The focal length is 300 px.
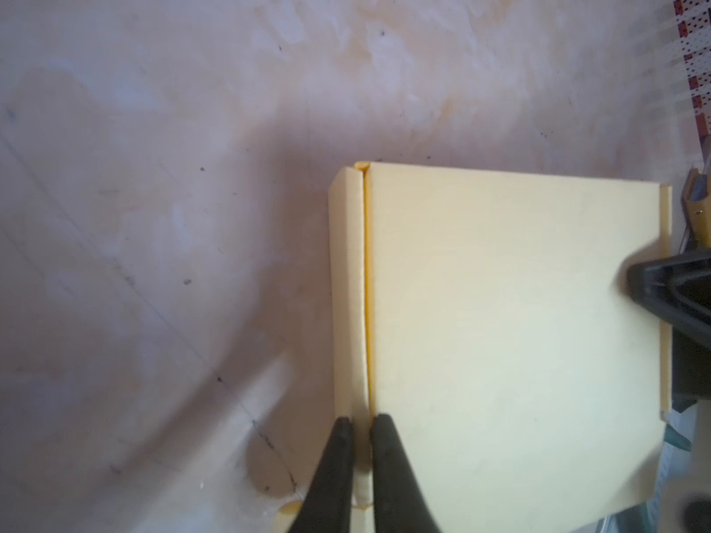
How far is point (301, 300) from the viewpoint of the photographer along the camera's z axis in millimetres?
126

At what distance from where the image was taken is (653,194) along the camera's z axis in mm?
137

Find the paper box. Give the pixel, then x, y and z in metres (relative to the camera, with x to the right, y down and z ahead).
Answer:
[507, 324], at (0.059, 0.021, 0.116)

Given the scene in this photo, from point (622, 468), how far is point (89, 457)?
0.226 m

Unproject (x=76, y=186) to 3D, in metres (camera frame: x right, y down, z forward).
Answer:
(-0.083, -0.022, 0.091)

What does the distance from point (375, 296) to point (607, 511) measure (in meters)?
0.169

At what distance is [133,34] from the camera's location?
9.7 centimetres

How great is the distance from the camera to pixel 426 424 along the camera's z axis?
0.344 ft

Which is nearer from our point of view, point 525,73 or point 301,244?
point 301,244

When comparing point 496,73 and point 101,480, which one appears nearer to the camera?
point 101,480

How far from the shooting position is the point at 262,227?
118 millimetres

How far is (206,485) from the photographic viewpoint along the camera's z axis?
11.0 centimetres

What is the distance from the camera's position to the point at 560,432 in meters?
0.131

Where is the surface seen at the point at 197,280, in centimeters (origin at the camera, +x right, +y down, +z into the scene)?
(-5.5, 0.5, 10.7)

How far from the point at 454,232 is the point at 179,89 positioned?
10.6 centimetres

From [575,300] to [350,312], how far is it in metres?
0.100

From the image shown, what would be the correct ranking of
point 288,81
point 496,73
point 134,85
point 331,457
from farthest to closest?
point 496,73
point 288,81
point 134,85
point 331,457

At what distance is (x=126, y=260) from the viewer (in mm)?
97
